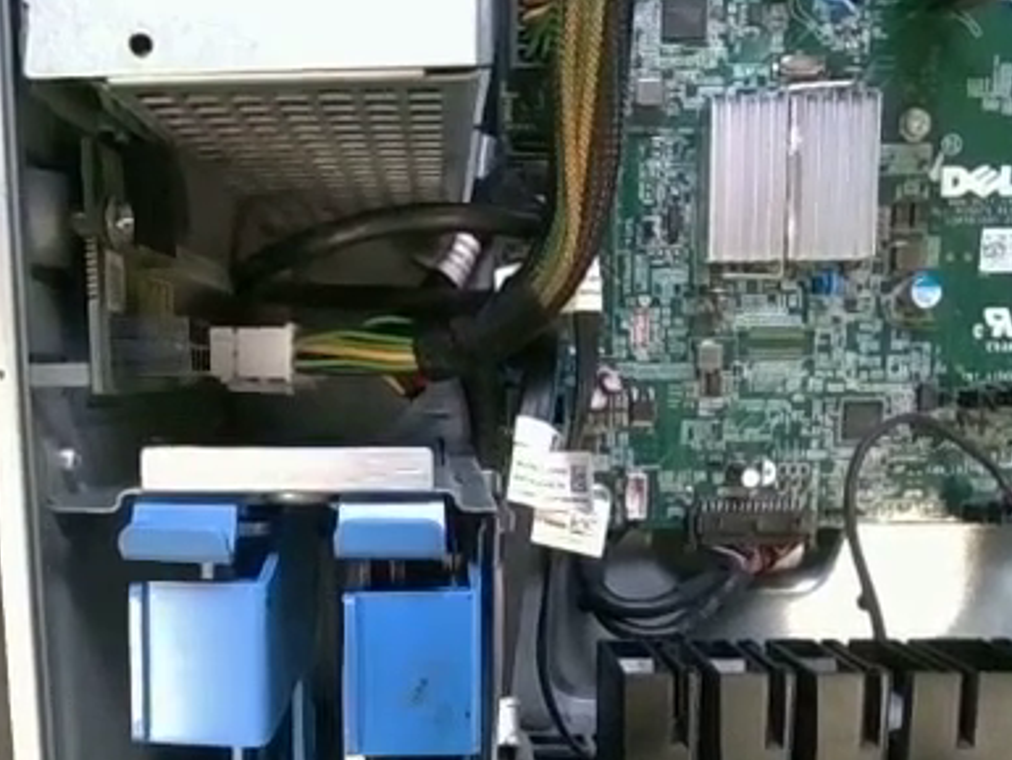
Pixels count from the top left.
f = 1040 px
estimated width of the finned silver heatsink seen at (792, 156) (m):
0.044
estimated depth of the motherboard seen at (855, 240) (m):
0.270
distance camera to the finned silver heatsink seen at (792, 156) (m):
0.271
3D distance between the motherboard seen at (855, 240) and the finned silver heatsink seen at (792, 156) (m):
0.028
